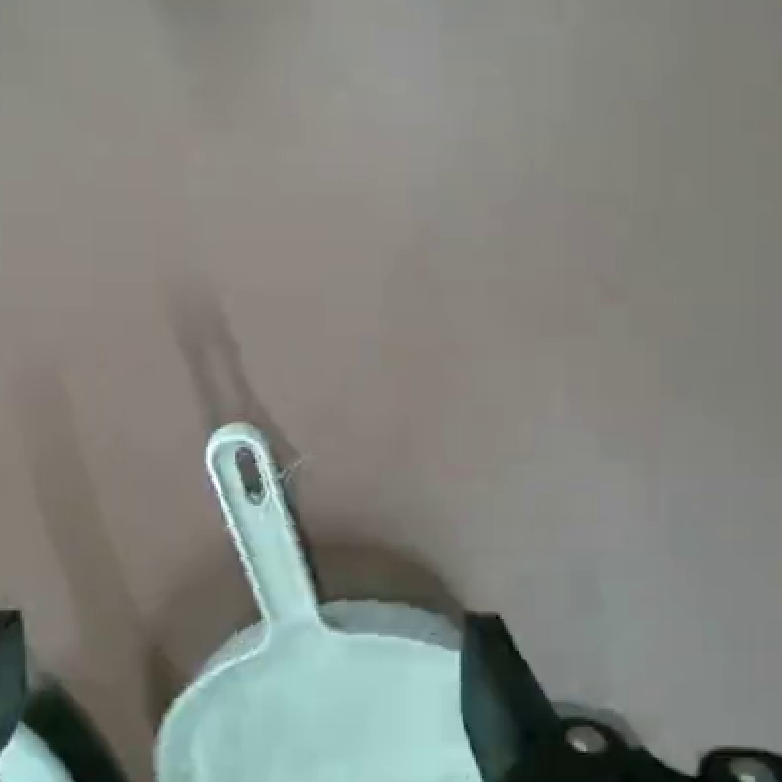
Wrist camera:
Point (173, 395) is 0.0 centimeters above the table.
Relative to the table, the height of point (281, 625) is 3.5 centimeters.
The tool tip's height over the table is 29.2 centimeters.
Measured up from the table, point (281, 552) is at 3.5 centimeters.
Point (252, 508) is 3.5 centimeters above the table.
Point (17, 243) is 0.0 centimeters above the table.
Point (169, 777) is 2.4 centimeters above the table.
